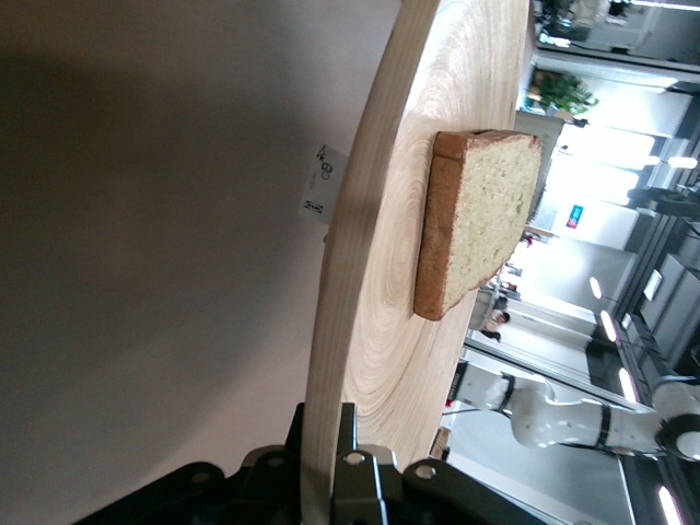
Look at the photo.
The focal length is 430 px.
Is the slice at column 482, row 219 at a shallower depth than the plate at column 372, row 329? No
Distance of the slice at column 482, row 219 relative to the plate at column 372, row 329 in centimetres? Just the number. 8.3
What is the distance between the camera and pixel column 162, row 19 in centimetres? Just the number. 18.1
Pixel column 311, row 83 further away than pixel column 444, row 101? Yes
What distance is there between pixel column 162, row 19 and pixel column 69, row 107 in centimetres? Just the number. 5.8
